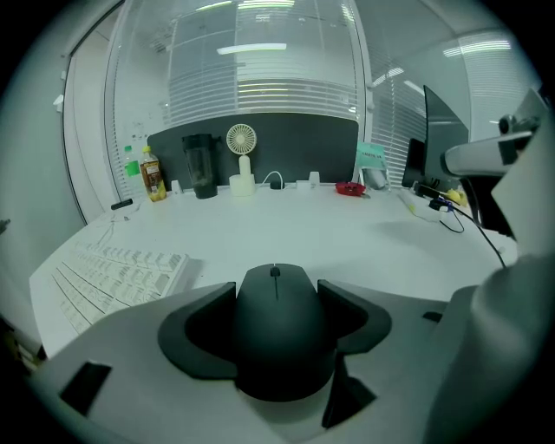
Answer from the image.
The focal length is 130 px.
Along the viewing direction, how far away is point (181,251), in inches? 7.1 inches
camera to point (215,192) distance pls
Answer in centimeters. 40.1 centimeters
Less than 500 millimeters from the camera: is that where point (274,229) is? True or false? true
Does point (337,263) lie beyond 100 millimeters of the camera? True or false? true
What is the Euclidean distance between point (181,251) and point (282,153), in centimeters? 39.4 centimeters
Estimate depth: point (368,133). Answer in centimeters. 39.8 centimeters
